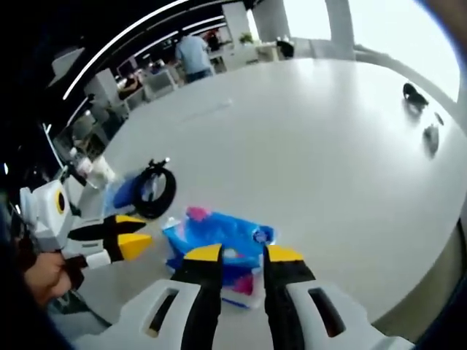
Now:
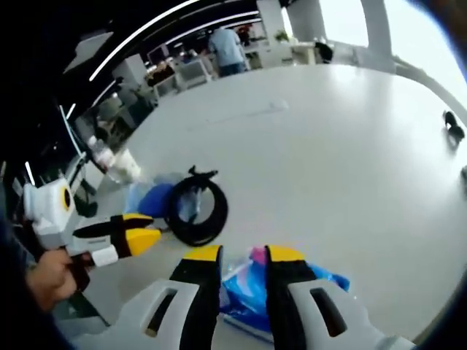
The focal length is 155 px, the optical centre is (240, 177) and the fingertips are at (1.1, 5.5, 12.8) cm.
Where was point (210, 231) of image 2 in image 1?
[161, 207]
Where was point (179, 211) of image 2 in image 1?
[142, 195]
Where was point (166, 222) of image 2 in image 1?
[134, 206]
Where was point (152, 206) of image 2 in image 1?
[123, 197]
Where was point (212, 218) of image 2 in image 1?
[164, 195]
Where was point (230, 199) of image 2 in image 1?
[179, 181]
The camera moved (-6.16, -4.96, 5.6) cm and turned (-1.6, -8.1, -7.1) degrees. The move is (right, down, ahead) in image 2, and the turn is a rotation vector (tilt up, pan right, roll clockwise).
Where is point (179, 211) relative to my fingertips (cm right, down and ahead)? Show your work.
Same point in image 1: (142, 195)
Lens distortion: large, but it has little effect on this depth
With the camera's turn undone = (142, 195) rotated by (1.6, 8.1, 7.1) degrees = (169, 179)
Disparity in y = 179 - 211 = -32 px
Pixels from centre = 179 - 177 = 2 px
Depth = (focal length * move down - pixels from centre * move ahead) / disparity = (155 * (-4.96) - 2 * 5.6) / (-32) = (-768.8 - 11.2) / (-32) = -780 / (-32) = 24.4 cm
Right of the camera ≈ -10.4 cm
Down from the camera ≈ 5.8 cm
Offset = (right, down, depth) - fingertips = (-10.4, 5.8, 24.4) - (1.1, 5.5, 12.8) = (-11.5, 0.3, 11.6) cm
Between the fingers? no
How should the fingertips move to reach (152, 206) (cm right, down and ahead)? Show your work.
Same point in image 1: (123, 197)
Lens distortion: too large to triangulate
Estimated depth ≈ 26.2 cm
Right of the camera ≈ -17.3 cm
Down from the camera ≈ 5.7 cm
Offset = (right, down, depth) - fingertips = (-17.3, 5.7, 26.2) - (1.1, 5.5, 12.8) = (-18.4, 0.2, 13.4) cm
Between the fingers? no
